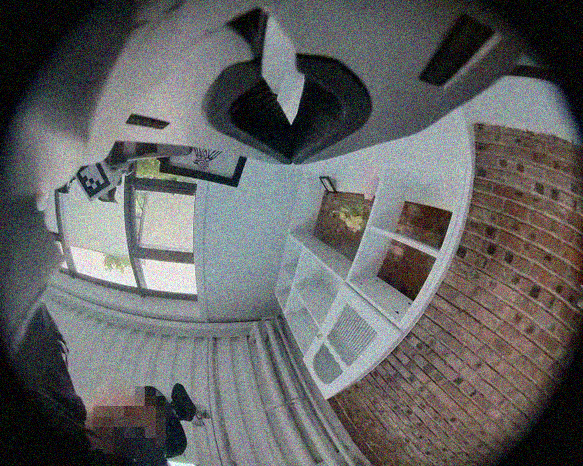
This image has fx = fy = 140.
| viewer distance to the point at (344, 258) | 0.83 meters. |
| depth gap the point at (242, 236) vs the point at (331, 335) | 0.74 meters. |
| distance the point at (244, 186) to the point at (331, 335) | 1.26 meters. |
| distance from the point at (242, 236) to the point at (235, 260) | 0.28 meters. |
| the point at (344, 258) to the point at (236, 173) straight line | 0.78 meters. |
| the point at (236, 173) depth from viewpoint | 0.24 meters. |
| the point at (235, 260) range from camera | 1.35 meters. |
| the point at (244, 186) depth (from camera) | 1.15 meters. |
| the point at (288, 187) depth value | 1.29 meters. |
